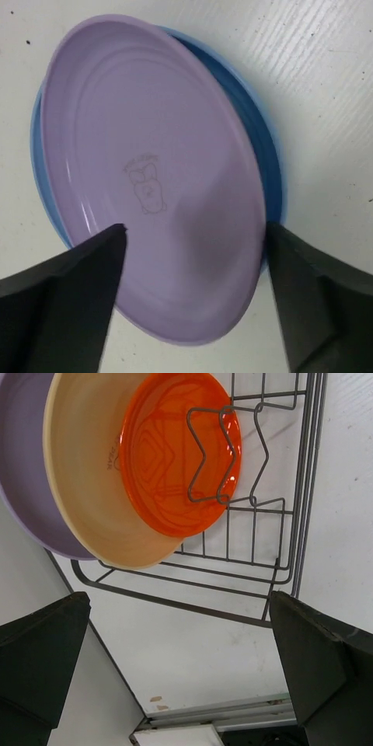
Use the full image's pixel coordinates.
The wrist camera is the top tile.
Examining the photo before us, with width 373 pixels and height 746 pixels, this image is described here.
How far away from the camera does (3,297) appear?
0.066m

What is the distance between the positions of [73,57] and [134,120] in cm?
5.1

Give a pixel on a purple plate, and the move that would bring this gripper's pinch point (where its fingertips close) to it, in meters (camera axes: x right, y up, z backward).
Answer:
(150, 180), offset (-0.028, 0.025, -0.058)

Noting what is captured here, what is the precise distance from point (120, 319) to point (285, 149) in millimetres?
228

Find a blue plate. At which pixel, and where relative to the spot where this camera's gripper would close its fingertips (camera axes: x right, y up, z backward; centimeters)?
[269, 171], offset (4.1, 2.9, -1.4)

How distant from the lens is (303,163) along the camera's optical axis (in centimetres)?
18.2

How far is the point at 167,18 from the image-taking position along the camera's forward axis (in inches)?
7.57

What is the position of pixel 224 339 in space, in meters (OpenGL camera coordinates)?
(0.032, -0.129, -0.254)

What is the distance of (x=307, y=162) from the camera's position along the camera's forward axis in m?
0.181

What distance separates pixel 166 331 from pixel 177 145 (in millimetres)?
126

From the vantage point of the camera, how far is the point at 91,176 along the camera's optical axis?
0.233 m

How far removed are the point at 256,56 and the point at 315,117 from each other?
0.049m

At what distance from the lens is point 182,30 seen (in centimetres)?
19.1

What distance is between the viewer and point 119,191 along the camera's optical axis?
225mm

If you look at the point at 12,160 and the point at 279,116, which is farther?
the point at 12,160

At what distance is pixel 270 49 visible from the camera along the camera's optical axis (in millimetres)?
172

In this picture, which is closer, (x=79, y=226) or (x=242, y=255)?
(x=242, y=255)

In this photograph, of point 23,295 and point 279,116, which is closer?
point 23,295

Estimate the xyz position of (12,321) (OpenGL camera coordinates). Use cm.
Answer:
(-3.6, -2.8, -6.6)
